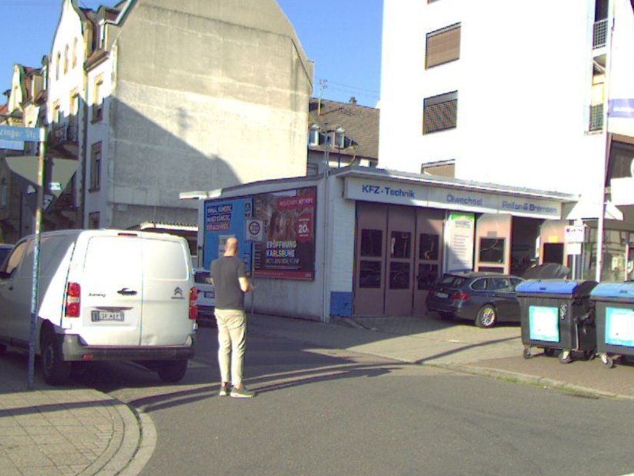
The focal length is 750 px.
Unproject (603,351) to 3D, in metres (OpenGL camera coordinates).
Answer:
(4.93, -1.90, -13.50)

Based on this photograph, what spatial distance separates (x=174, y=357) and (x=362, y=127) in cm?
6254

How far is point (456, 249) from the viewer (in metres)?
23.9

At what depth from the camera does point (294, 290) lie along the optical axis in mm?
22548

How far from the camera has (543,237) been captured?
26427 mm

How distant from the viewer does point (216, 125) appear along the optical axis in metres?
41.1

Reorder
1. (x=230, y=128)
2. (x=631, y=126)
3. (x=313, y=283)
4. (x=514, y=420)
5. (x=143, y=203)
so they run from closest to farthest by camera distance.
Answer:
(x=514, y=420)
(x=313, y=283)
(x=631, y=126)
(x=143, y=203)
(x=230, y=128)

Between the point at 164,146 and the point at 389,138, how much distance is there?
12425mm

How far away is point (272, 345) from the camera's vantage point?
1403 centimetres

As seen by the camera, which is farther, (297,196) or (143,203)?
(143,203)

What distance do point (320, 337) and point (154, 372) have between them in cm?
719

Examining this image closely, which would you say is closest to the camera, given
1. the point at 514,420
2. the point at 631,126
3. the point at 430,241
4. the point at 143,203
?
the point at 514,420

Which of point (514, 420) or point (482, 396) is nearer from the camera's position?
point (514, 420)

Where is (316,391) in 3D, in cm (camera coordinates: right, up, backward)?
(-2, -178, -904)

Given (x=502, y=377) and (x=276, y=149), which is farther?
(x=276, y=149)

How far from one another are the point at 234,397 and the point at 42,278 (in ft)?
9.62

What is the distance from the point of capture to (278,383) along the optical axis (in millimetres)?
9460

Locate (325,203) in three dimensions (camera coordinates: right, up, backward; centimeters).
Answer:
(20, 92, -2144)

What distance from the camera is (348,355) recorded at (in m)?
13.4

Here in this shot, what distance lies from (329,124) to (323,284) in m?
46.2

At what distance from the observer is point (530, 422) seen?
7645mm

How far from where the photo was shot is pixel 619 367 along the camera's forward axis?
1290 cm

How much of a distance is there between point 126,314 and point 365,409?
126 inches
